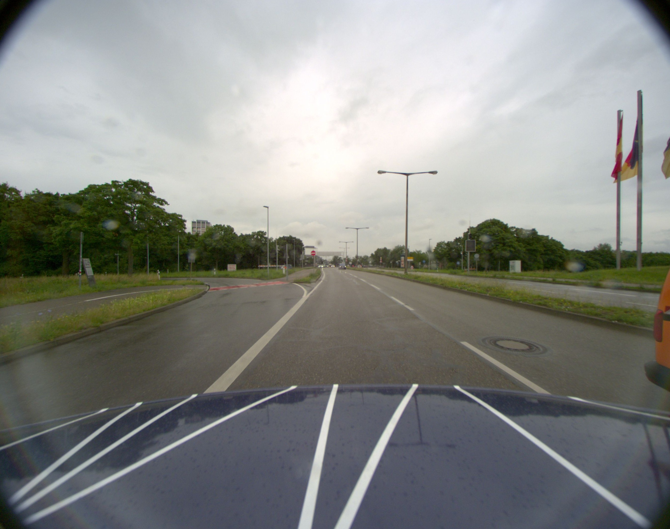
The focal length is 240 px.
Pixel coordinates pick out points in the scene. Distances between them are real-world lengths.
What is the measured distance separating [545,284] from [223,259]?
74855mm

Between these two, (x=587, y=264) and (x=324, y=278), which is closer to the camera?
(x=587, y=264)

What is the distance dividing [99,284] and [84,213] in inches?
285

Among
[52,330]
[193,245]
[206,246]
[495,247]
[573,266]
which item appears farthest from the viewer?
[193,245]

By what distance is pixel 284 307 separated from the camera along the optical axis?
916cm

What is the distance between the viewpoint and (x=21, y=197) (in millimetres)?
29708

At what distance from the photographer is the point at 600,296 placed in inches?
100

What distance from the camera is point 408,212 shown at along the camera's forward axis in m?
22.2

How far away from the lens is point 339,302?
9.89m

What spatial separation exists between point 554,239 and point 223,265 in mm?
97210

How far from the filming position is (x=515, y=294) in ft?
29.5

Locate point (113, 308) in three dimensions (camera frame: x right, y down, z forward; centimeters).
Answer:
(-756, 139, 799)

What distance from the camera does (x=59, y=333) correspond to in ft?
17.6

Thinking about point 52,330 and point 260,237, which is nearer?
point 52,330

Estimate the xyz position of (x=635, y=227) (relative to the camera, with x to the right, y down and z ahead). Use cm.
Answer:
(3154, -418, 2480)

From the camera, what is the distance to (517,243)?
1977 inches

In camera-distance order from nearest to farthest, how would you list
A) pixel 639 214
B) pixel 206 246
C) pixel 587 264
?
pixel 587 264 → pixel 639 214 → pixel 206 246

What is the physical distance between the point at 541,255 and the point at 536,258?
479 inches

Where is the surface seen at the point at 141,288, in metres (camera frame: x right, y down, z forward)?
(-14.36, 1.55, 17.38)

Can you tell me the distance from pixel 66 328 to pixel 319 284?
1331 centimetres

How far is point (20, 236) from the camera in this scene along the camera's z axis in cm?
2392

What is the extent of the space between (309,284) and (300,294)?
6189 millimetres
